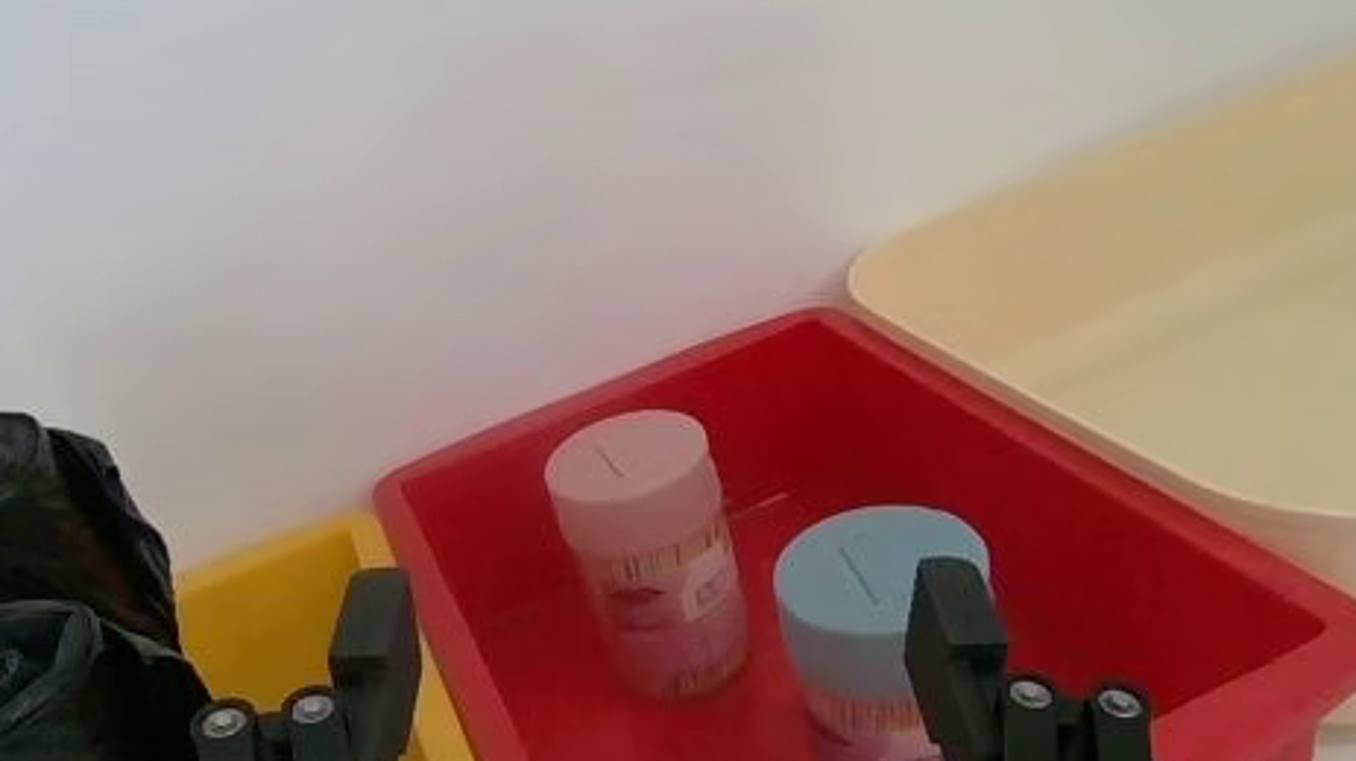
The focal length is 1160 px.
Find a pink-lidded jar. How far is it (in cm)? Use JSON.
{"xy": [636, 487], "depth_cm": 34.2}
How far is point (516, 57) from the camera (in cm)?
37.6
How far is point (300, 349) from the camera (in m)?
0.38
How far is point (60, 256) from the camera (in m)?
0.34
